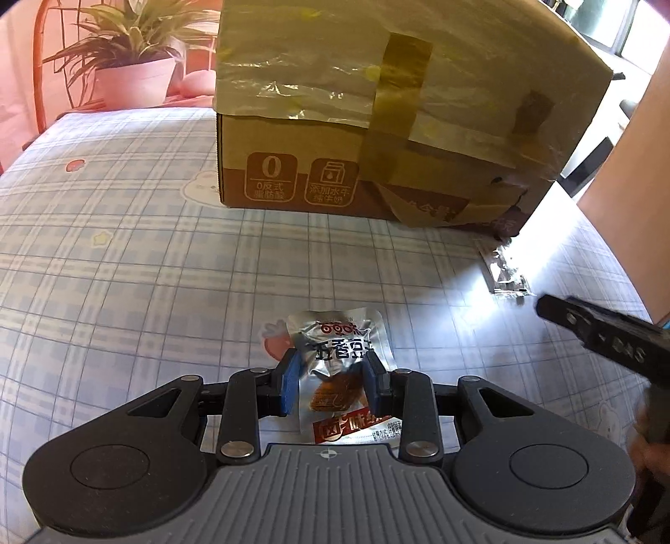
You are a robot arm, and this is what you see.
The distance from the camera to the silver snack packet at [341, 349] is 150 mm.
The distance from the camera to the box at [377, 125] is 177 mm.
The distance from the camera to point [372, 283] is 216 mm.
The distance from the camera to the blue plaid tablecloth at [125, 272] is 180 mm.
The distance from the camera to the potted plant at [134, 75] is 342 mm.
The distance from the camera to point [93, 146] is 263 mm.
